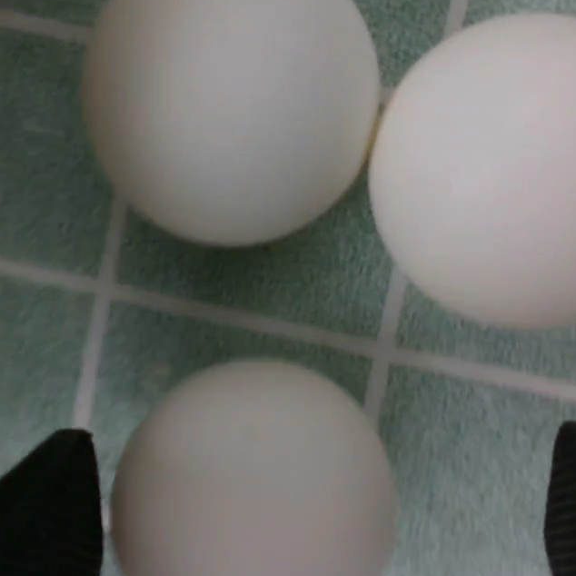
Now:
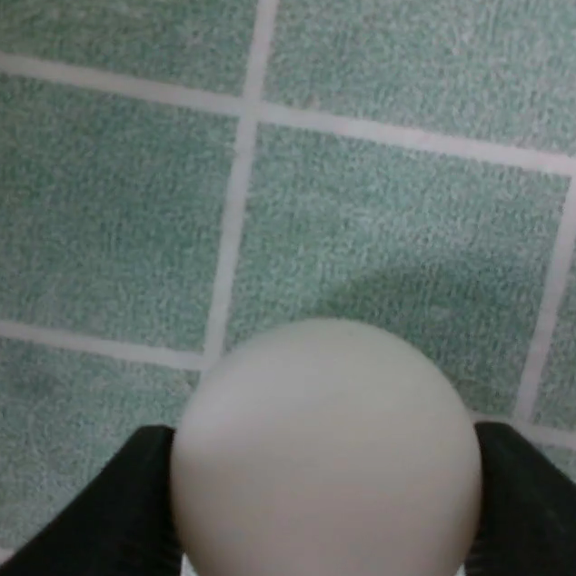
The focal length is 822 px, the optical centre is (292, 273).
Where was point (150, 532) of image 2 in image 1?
on the gripper
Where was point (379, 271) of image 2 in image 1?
out of view
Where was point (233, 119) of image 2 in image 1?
out of view
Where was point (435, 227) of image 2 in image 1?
out of view
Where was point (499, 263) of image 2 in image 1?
out of view
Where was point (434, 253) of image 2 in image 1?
out of view
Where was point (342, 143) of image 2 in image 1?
out of view
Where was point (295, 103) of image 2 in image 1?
out of view
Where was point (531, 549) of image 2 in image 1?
on the gripper
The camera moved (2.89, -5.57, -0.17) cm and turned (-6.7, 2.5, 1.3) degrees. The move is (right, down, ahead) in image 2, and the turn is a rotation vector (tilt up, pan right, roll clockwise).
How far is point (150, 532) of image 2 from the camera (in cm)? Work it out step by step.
In image 1: it moves with the camera, so can't triangulate
Estimated depth ≈ 9.9 cm
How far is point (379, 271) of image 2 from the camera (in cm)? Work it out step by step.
In image 1: out of view, so can't triangulate
Estimated depth ≈ 12.1 cm
